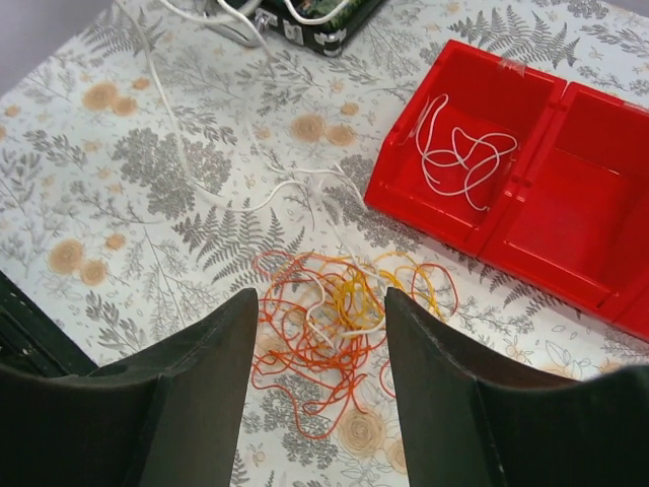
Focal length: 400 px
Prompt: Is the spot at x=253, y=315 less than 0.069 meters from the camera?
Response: No

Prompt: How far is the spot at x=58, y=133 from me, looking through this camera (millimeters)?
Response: Approx. 494 millimeters

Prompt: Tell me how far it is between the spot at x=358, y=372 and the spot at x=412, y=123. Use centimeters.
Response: Approx. 24.0 centimeters

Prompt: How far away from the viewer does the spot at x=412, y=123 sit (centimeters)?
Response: Approx. 38.1 centimeters

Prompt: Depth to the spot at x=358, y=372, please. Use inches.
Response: Approx. 14.3 inches

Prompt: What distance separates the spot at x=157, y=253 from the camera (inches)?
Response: Approx. 16.6 inches

